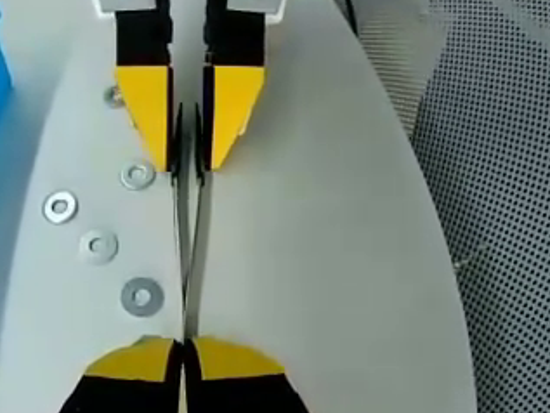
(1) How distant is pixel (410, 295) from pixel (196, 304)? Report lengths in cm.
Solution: approximately 9.3 centimeters
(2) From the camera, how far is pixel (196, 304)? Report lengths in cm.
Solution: approximately 13.2 centimeters
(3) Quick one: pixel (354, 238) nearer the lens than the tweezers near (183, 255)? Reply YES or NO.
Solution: NO
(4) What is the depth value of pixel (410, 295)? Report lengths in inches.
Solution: approximately 6.1 inches
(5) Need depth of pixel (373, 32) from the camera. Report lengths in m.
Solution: approximately 0.270 meters
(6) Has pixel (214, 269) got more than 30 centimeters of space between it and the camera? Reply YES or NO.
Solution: NO
